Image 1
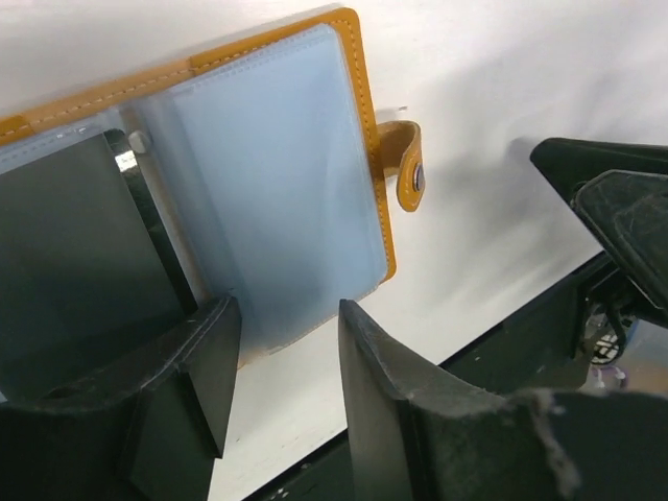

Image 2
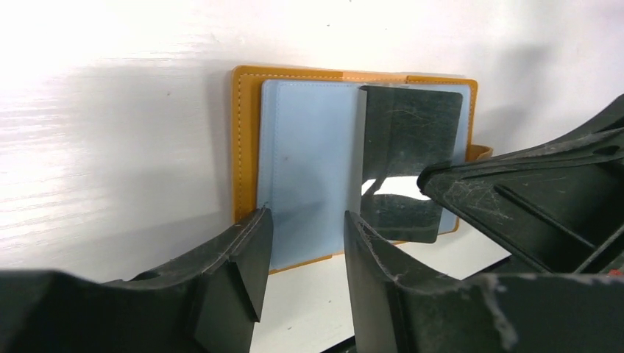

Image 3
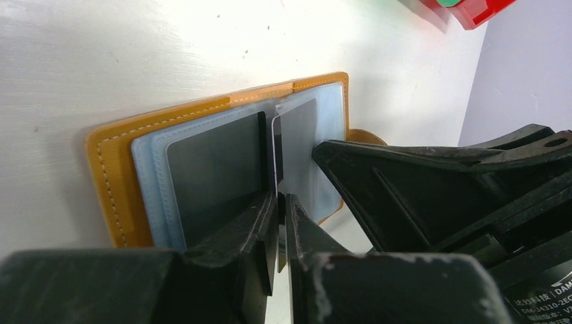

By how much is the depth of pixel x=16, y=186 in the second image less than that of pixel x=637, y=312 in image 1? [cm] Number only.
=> 28.7
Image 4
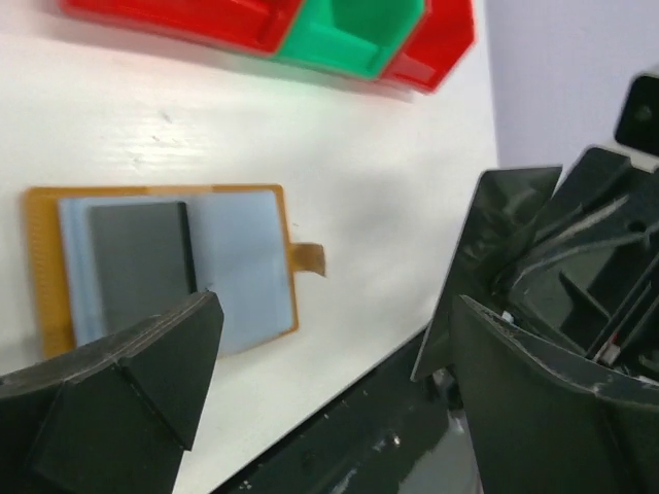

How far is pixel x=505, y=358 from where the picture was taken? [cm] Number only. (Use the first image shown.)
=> 30.7
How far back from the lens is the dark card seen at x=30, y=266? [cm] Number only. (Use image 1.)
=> 10.3
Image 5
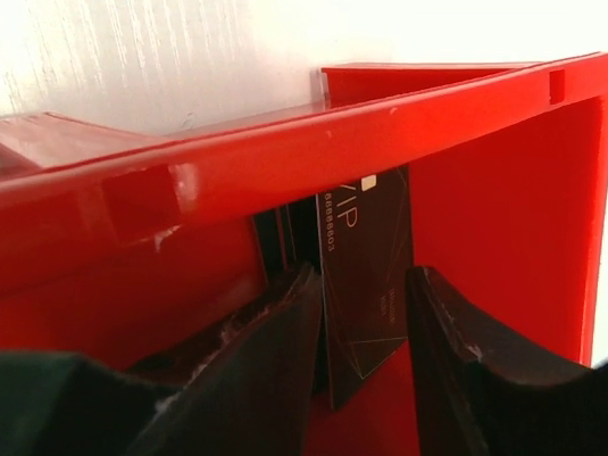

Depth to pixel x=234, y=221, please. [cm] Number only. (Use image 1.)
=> 13.6
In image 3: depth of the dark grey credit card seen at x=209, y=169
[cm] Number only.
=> 11.6
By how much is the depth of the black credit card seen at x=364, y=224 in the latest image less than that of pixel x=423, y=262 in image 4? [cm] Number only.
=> 34.7
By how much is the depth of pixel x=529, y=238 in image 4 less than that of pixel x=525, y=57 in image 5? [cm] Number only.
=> 5.3
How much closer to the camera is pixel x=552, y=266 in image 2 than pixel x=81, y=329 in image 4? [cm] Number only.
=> 4.8
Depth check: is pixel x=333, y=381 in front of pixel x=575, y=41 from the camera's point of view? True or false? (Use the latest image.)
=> true
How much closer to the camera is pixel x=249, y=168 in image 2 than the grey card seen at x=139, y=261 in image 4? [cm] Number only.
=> 7.7
